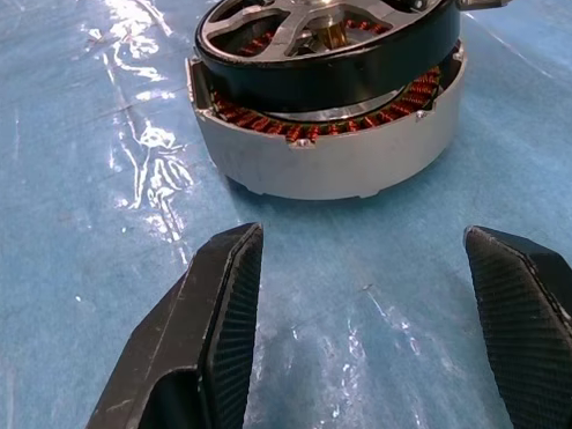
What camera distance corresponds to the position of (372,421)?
104mm

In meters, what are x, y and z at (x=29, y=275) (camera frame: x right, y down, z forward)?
(-0.080, 0.019, 0.147)

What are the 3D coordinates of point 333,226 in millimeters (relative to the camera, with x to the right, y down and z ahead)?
(15, 4, 143)

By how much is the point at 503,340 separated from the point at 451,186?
7.0cm

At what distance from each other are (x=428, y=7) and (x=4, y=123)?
187mm

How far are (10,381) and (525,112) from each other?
18.5cm

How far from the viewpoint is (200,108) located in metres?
0.139

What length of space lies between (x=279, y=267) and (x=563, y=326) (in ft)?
0.269

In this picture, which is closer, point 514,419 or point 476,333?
point 514,419

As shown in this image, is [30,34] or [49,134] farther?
[30,34]

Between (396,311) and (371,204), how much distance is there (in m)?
0.039

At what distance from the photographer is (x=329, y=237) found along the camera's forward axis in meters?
0.140

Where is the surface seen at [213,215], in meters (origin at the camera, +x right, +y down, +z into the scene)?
(-0.024, 0.000, 0.153)

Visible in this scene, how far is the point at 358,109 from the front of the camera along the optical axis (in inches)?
4.78

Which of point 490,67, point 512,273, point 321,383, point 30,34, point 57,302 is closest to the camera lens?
point 512,273

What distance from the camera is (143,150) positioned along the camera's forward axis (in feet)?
0.598

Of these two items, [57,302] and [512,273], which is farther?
[57,302]

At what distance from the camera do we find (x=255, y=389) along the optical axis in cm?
11.2

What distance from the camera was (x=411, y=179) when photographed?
0.151 m

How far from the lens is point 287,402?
109 millimetres

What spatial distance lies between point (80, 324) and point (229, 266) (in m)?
0.074

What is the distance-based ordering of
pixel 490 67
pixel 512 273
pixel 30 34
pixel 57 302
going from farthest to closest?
pixel 30 34
pixel 490 67
pixel 57 302
pixel 512 273

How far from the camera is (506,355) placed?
0.277 feet
